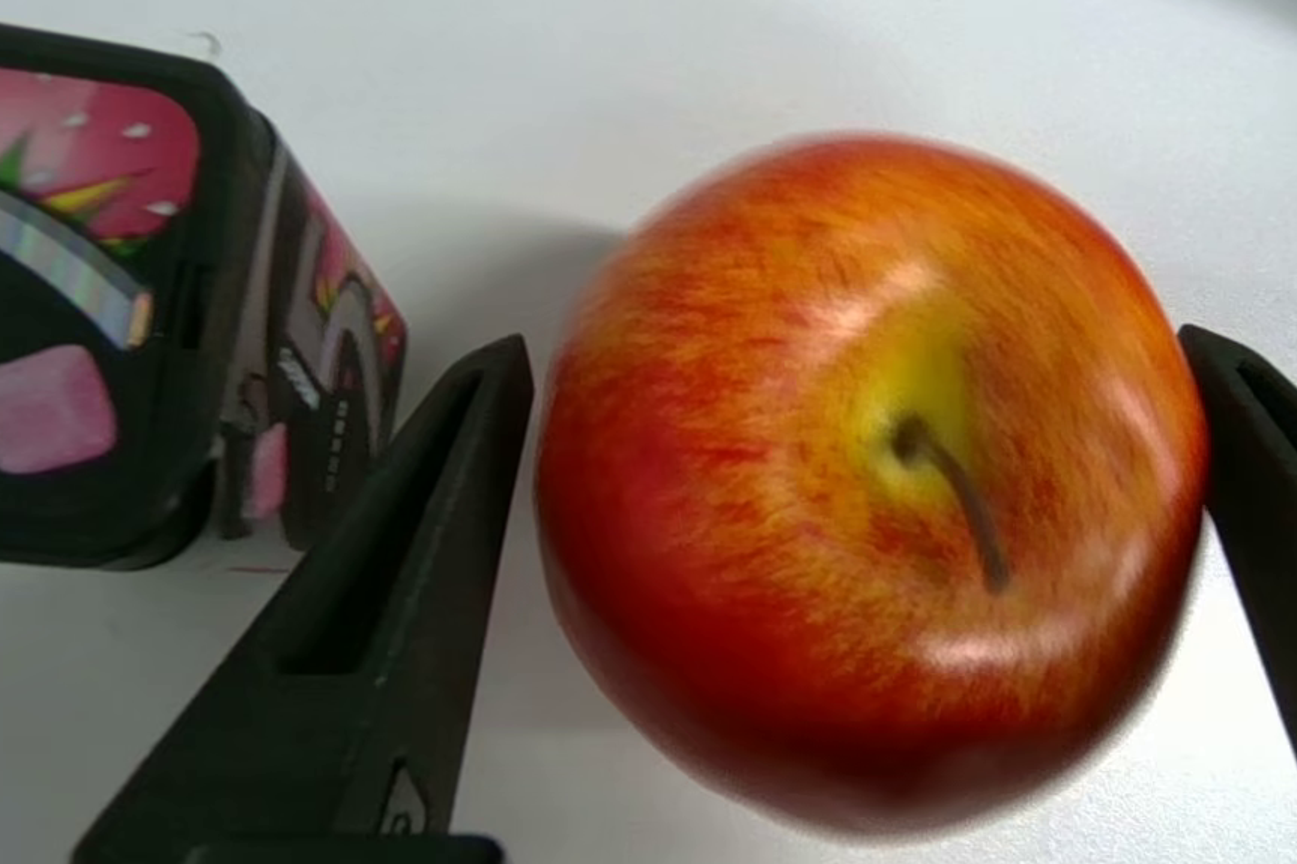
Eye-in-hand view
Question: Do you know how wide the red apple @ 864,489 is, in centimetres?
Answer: 6.5cm

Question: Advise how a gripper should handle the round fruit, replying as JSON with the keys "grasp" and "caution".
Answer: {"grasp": "Close the jaws evenly on opposite sides, around the widest part", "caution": "Use gentle force to avoid bruising it, and do not pull on the stem"}

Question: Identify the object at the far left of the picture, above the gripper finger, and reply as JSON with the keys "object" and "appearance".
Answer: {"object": "small container or package", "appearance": "black with rounded corners, with pink strawberry-like graphics and a pink cube printed on it"}

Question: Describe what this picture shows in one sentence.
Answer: A red and yellow apple with a brown stem sits between two black gripper fingers over a white surface, with a black and pink container partly visible at the left.

